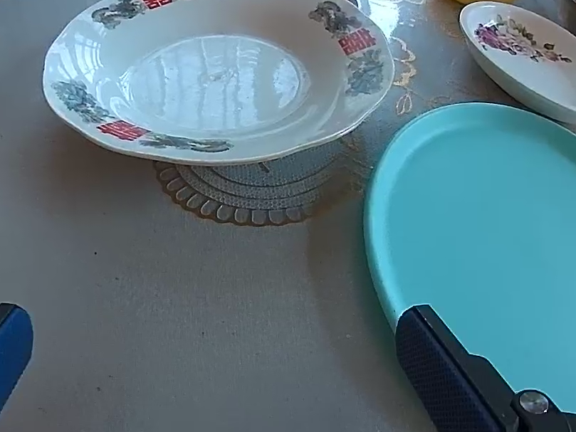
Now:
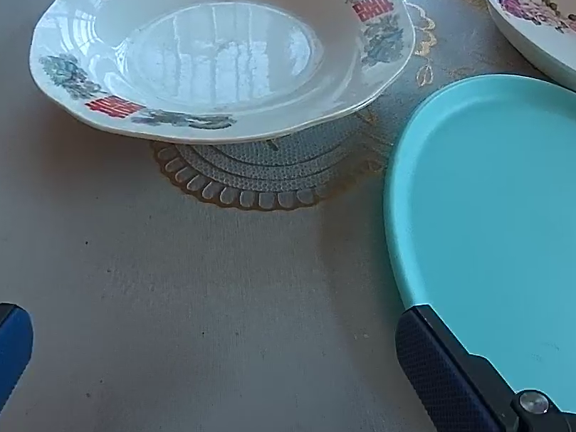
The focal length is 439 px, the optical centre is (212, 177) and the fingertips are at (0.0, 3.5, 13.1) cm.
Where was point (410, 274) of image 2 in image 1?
[388, 283]
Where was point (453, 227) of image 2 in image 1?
[428, 241]
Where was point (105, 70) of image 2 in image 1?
[110, 95]
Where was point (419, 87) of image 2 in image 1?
[398, 116]
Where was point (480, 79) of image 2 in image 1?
[456, 107]
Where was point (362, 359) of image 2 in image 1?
[347, 358]
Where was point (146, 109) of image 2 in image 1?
[151, 133]
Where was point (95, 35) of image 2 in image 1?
[99, 63]
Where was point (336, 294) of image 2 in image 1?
[322, 301]
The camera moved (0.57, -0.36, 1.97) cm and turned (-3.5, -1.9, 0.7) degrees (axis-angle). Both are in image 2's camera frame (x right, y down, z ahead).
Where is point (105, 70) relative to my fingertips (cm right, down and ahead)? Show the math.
Same point in image 1: (110, 95)
Lens distortion: too large to triangulate
Depth ≈ 21.5 cm
Right of the camera ≈ -5.5 cm
Down from the camera ≈ -5.5 cm
Offset = (right, down, depth) − fingertips = (-5.5, -5.5, 21.5) − (0.0, 3.5, 13.1) = (-5.5, -9.0, 8.4) cm
Between the fingers? no
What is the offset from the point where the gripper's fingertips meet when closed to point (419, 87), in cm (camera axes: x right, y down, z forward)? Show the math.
Same point in image 1: (398, 116)
Lens distortion: too large to triangulate
Depth ≈ 21.9 cm
Right of the camera ≈ 11.4 cm
Down from the camera ≈ -4.9 cm
Offset = (right, down, depth) − fingertips = (11.4, -4.9, 21.9) − (0.0, 3.5, 13.1) = (11.4, -8.4, 8.8) cm
Between the fingers? no
